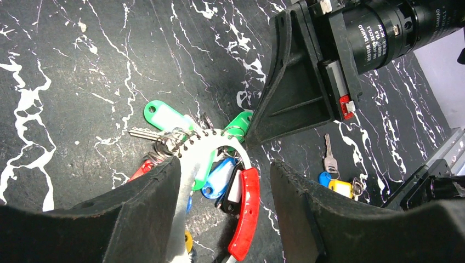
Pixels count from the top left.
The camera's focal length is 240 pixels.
Considering the red grip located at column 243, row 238 and the blue-tagged key located at column 215, row 186, the object closer to the gripper's fingertips is the blue-tagged key.
To place the silver key located at column 330, row 161 at the blue-tagged key located at column 215, row 186, the robot would have to move it horizontally to the left in the image.
In this shot, the vertical image direction of the red grip with respect to the silver key located at column 330, row 161 is down.
With the silver key located at column 330, row 161 as reference, camera depth of the red grip: closer.
